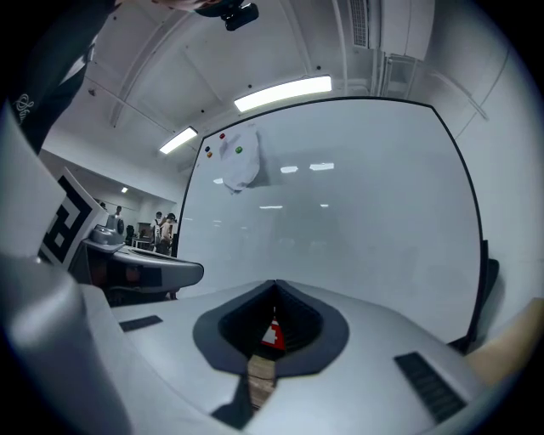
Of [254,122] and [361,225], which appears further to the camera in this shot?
[254,122]

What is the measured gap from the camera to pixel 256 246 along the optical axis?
1.240ft

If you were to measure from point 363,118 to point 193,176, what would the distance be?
0.81m

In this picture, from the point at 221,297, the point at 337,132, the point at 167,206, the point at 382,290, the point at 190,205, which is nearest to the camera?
the point at 221,297

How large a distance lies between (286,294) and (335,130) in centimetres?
49.3

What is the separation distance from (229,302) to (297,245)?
0.29 meters

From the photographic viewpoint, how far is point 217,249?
0.43m

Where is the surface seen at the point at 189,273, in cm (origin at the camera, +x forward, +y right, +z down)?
(12.8, -9.8, 6.5)

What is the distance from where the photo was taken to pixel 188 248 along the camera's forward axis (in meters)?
0.50

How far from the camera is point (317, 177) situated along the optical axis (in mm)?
353

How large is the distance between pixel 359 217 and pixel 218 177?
0.54m

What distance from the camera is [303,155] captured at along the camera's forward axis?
385mm

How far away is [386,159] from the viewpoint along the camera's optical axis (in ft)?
0.93

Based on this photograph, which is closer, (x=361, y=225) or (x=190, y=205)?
(x=361, y=225)

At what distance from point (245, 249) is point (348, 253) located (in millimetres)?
294

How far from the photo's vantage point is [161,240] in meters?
2.43

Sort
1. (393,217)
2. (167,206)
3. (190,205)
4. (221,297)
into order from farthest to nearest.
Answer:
(167,206), (190,205), (393,217), (221,297)

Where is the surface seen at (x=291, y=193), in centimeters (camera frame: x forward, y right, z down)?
(37.3, 5.0, -7.5)

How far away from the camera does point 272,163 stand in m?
0.42

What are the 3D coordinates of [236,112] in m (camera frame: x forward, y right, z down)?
(1.904, -0.684, -1.943)

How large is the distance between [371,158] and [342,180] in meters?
0.12

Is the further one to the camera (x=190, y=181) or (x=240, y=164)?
(x=190, y=181)

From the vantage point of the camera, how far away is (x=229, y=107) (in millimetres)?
1809
